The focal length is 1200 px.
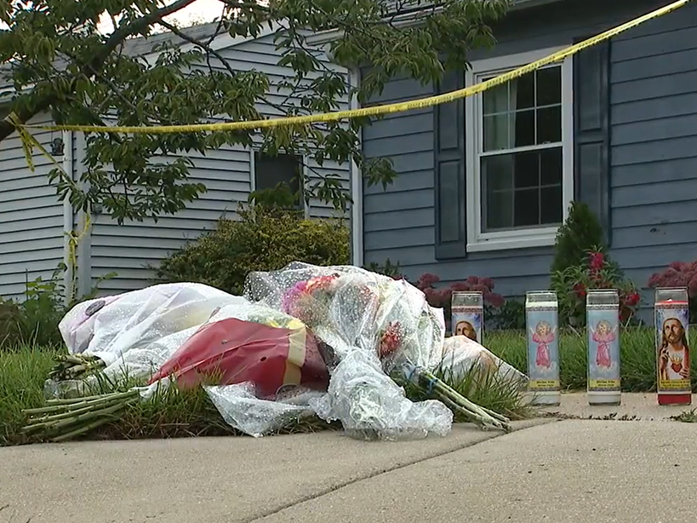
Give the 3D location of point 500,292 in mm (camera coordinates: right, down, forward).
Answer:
(1434, 292, 11246)

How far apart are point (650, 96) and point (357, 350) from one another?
637 centimetres

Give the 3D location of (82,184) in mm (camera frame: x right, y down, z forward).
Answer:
(-3524, -1023, 16062)

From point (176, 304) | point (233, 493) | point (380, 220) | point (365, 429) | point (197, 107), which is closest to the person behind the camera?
point (233, 493)

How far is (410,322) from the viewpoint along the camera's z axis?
5.24 meters

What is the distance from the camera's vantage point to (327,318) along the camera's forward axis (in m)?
5.29

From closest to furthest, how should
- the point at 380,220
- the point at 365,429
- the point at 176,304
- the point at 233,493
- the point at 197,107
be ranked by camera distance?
the point at 233,493, the point at 365,429, the point at 176,304, the point at 197,107, the point at 380,220

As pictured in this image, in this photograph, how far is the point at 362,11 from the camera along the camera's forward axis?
35.5 ft

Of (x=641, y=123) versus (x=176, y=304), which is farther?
(x=641, y=123)

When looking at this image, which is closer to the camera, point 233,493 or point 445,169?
point 233,493

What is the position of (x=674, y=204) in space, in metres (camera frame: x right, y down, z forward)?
(2.82, -0.49, 10.29)

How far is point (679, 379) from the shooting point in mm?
5156

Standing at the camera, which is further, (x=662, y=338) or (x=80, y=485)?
(x=662, y=338)

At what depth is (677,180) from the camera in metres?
10.3

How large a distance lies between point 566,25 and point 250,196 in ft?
10.9

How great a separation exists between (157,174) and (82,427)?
6.95 metres

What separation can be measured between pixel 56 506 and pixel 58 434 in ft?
3.54

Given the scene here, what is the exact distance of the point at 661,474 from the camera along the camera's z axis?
3.47m

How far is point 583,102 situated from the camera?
10833mm

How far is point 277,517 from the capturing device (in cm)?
336

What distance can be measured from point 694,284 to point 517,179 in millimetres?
2448

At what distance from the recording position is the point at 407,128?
12082 mm

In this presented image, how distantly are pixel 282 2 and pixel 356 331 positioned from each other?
6152 mm
